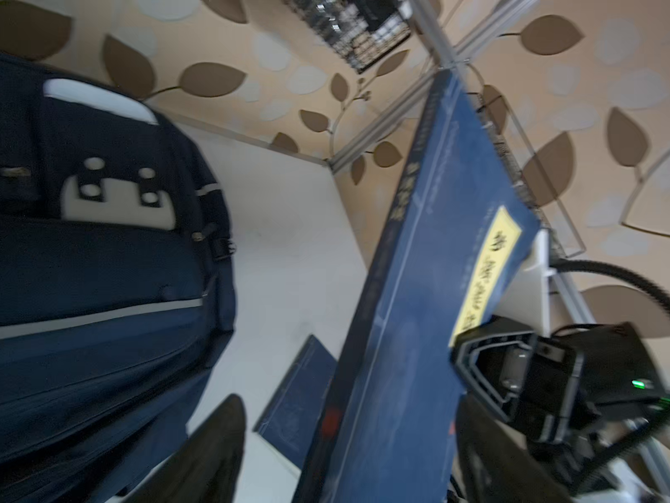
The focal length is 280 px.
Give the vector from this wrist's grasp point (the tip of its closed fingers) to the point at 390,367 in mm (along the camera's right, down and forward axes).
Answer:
(18, -4, 23)

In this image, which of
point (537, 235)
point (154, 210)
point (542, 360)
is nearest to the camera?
point (542, 360)

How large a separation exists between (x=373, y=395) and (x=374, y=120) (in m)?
0.790

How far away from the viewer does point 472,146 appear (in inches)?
5.65

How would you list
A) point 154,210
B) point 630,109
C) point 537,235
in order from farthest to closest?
point 630,109 → point 154,210 → point 537,235

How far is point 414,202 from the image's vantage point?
0.116 metres

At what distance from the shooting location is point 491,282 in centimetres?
19.2

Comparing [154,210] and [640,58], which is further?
[640,58]

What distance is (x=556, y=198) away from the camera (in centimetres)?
55.1

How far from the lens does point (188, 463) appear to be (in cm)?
6.8

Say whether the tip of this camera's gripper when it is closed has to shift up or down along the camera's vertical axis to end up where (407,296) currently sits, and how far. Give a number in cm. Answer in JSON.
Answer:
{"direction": "up", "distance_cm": 3.1}

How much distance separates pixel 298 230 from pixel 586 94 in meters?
0.636

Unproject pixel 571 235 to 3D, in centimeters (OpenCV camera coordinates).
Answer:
(47.5, -3.0, 53.4)

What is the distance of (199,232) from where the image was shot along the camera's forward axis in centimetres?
41.9

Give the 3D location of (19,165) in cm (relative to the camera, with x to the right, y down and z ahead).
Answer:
(-31.5, -8.0, 29.9)

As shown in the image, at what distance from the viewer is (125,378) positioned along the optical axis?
0.930 feet

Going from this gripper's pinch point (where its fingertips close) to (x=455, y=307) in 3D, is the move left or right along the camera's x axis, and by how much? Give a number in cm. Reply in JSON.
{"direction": "right", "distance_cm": 6.5}

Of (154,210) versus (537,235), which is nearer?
(537,235)

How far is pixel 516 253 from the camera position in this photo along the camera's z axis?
209mm

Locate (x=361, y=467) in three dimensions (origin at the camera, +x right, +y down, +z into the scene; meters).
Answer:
(0.011, 0.079, 0.110)

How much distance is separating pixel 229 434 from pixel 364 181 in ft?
2.703

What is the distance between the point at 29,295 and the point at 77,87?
0.260m

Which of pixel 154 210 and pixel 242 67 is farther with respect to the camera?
pixel 242 67

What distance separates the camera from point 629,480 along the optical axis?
0.261 meters

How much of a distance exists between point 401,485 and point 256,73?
0.611 metres

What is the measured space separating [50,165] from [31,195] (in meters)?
0.041

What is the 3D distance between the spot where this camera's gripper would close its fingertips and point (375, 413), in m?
0.024
